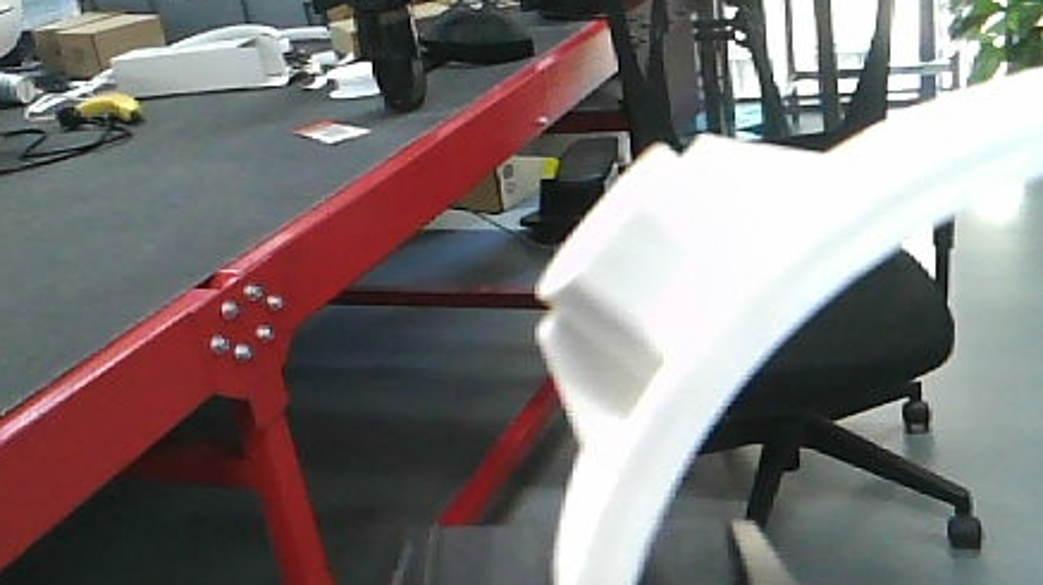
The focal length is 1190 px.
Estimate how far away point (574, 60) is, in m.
1.96
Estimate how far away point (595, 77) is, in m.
2.04
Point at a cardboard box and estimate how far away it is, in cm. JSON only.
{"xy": [79, 44], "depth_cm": 216.7}
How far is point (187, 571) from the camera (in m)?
1.98
